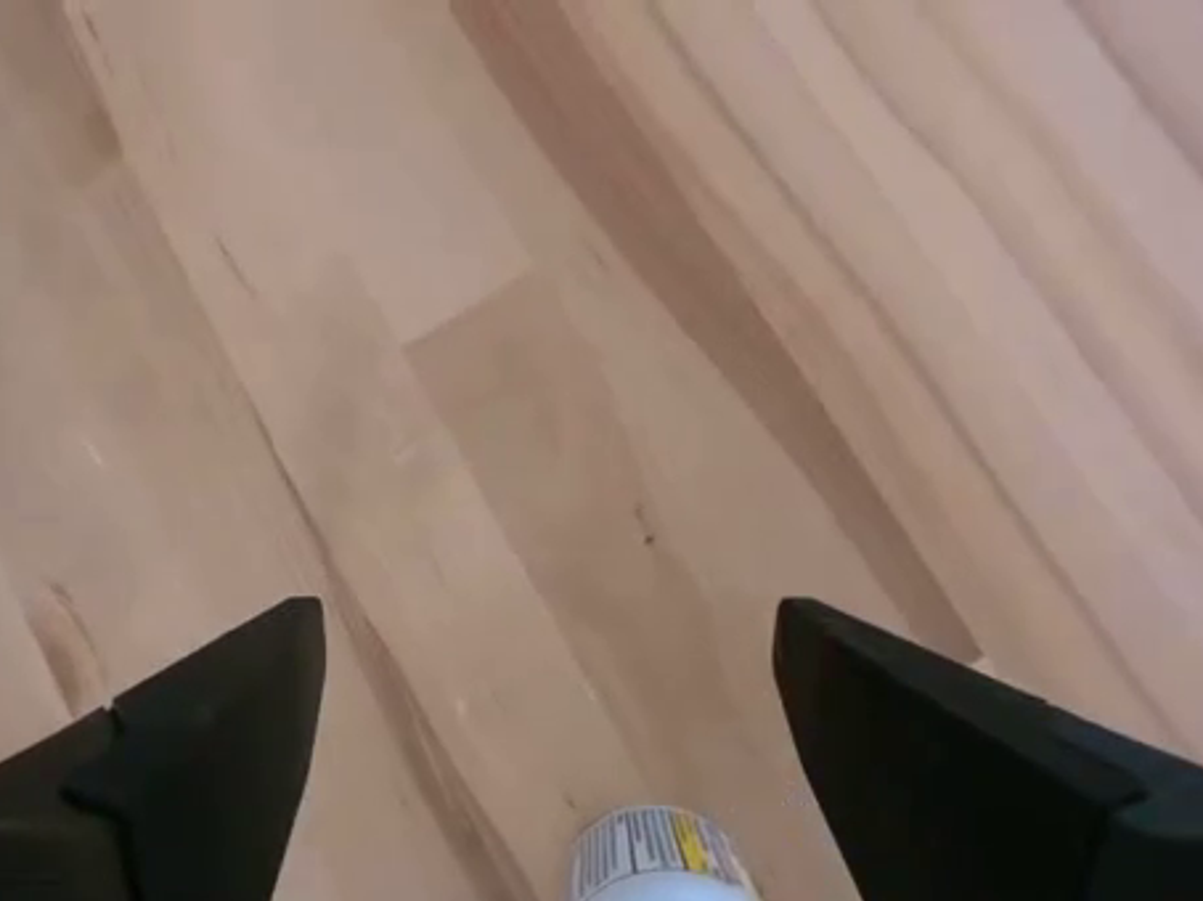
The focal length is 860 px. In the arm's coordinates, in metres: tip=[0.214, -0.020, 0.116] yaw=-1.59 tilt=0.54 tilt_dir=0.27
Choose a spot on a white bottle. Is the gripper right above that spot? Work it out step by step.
White bottle: pixel (663, 899)
Where the gripper would land: (597, 621)
Gap right in the picture: about 0.014 m
Gap up in the picture: about -0.052 m
Picture right, in the arm's axes = (cos(yaw), sin(yaw)) = (cos(-1.59), sin(-1.59)) = (-0.019, -1.000)
Picture up, in the arm's axes = (-sin(yaw), cos(yaw)) = (1.000, -0.019)
Move = gap right * picture right + gap up * picture up = 0.014 * (-0.019, -1.000) + (-0.052) * (1.000, -0.019) = (-0.052, -0.013) m
Target = tip + move = (0.214, -0.020) + (-0.052, -0.013) = (0.162, -0.033) m
Distance to move = sqrt((-0.052)^2 + (-0.013)^2) = 0.054 m
Lined up (within 0.02 m)? 0.054 >= 0.02, so no
